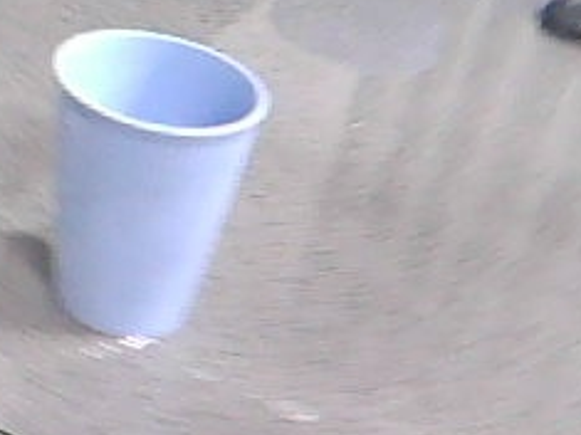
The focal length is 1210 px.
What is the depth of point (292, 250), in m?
0.58
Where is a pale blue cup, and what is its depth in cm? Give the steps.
Position in the image: (147, 221)
Opposite edges: (161, 35), (161, 334)
Apparent size = 334 - 35 = 299 px
True size: about 12.3 cm
Distance = focal length * true size / apparent size = 1210 * 12.3 / 299 = 49.8 cm
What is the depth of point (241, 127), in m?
0.44
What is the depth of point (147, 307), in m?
0.49
